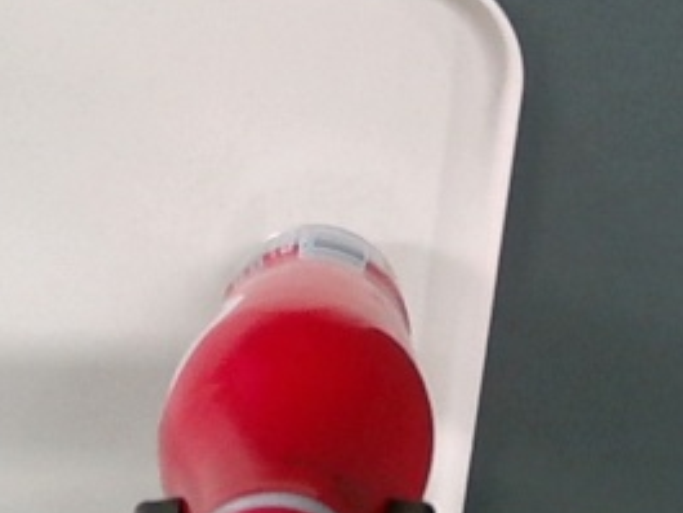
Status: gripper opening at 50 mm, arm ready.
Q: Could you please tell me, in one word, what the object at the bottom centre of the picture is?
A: Bottle
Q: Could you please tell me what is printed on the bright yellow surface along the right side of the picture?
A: That surface is dark grey-green and looks plain.
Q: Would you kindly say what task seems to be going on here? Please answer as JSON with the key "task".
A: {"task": "picking up or placing an object on a tray with a gripper"}
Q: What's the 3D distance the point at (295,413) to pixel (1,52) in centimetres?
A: 19.0 cm.
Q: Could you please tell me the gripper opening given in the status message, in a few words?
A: It is 50 mm.
